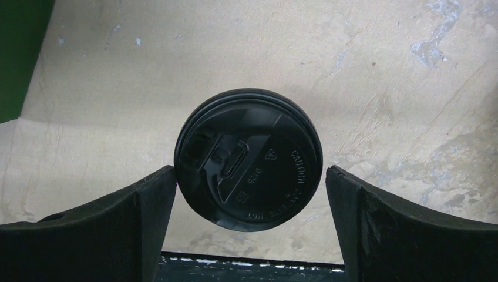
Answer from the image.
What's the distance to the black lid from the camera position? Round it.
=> 14 centimeters
